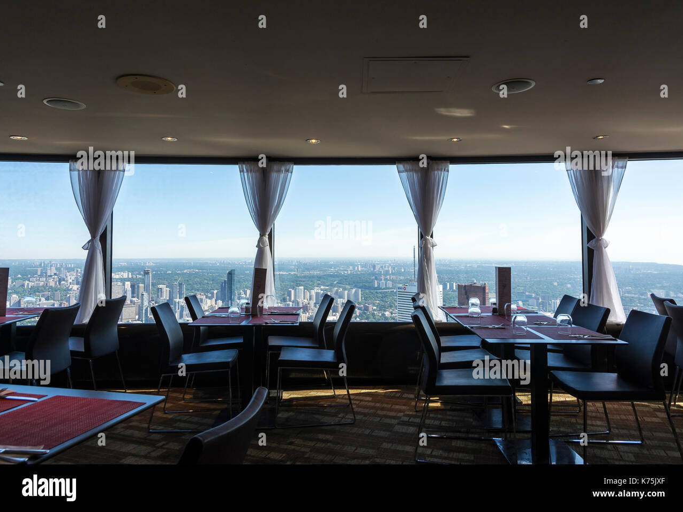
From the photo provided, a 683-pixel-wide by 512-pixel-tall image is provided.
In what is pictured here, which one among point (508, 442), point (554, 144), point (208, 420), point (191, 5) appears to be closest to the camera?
point (191, 5)

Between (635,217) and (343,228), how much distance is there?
357 centimetres

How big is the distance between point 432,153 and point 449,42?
110 inches

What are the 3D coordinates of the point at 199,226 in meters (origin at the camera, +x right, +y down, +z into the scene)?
(-1.78, -0.37, 5.58)

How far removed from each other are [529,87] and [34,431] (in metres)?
3.38

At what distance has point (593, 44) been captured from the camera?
2517 mm

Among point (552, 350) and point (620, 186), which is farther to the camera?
point (620, 186)

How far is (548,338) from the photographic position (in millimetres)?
2982

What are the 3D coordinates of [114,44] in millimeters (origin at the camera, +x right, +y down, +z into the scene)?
(-1295, -1205, 2535)

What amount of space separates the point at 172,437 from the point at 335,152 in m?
3.42

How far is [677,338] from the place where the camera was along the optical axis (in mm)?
3753

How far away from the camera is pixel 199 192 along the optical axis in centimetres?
558

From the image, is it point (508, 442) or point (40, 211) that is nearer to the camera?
point (508, 442)

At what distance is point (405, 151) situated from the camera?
17.0 ft

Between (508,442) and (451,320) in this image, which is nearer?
(508,442)

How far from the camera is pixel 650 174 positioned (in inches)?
211

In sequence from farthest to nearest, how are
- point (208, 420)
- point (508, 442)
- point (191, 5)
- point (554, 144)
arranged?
point (554, 144), point (208, 420), point (508, 442), point (191, 5)

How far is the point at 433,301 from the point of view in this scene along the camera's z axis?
5355 mm

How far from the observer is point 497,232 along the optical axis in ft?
18.3

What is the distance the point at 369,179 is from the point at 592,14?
3530mm

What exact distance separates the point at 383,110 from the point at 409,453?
2.68 metres

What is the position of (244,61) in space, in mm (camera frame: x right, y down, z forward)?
(-608, -1212, 2770)

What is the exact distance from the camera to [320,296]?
5.63 metres
